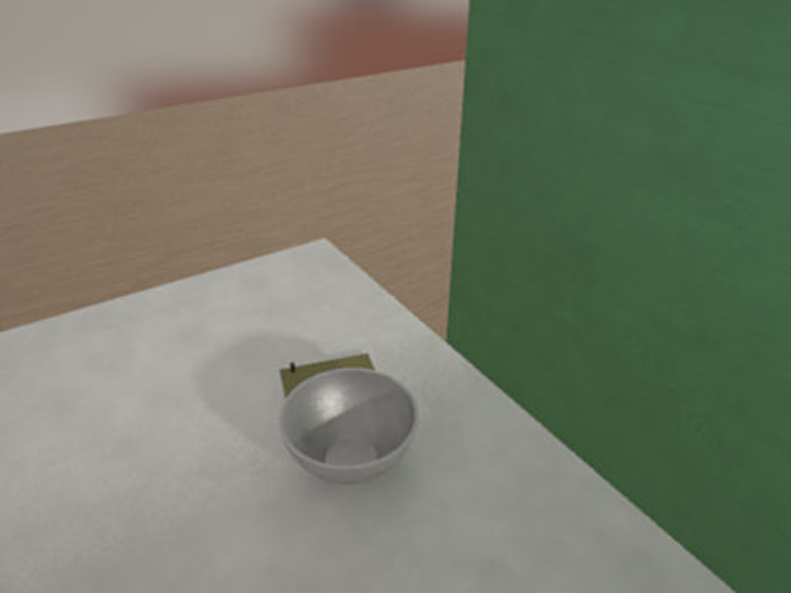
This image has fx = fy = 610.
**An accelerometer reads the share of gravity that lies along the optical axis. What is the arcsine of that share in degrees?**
Approx. 34°

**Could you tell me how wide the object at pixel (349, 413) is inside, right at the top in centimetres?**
Approx. 13.4 cm

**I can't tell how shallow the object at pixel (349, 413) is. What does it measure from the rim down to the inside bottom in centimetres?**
Approx. 6.7 cm

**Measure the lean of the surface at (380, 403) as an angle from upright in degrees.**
Approx. 29°

